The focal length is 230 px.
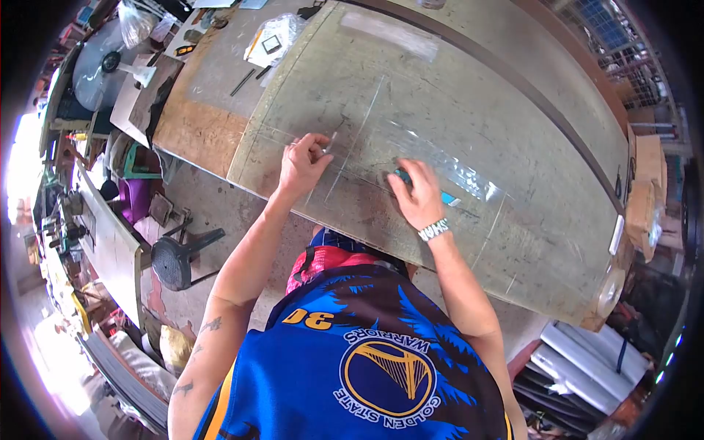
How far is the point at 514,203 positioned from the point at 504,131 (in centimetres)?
18.8

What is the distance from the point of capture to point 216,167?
1.585ft

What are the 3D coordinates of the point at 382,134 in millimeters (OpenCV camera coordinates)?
(57, -178, 461)

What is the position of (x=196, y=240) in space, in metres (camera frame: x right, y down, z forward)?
(-1.167, 0.173, 1.346)

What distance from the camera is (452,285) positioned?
1.174 feet

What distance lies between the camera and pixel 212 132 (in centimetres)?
46.8

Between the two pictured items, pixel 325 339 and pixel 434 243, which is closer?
pixel 325 339

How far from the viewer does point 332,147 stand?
1.525 feet

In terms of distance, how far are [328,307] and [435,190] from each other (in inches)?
10.42

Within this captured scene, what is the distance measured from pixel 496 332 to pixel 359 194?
389mm

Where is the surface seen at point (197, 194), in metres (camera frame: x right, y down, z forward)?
(-1.111, -0.158, 1.290)

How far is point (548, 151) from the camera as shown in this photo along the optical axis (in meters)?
0.46

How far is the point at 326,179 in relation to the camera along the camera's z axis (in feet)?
1.55

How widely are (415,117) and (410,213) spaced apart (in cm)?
23.0

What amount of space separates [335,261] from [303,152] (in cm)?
27.1

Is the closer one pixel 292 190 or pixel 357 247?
pixel 292 190

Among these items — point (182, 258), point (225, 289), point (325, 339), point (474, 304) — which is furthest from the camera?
point (182, 258)

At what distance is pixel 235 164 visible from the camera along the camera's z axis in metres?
0.46

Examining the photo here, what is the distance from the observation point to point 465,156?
1.538ft

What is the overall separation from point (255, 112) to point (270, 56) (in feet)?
0.55

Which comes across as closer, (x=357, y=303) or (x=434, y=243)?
(x=357, y=303)

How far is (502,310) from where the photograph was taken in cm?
141.3

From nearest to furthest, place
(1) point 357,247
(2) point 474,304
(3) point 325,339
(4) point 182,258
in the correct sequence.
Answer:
(3) point 325,339 → (2) point 474,304 → (1) point 357,247 → (4) point 182,258
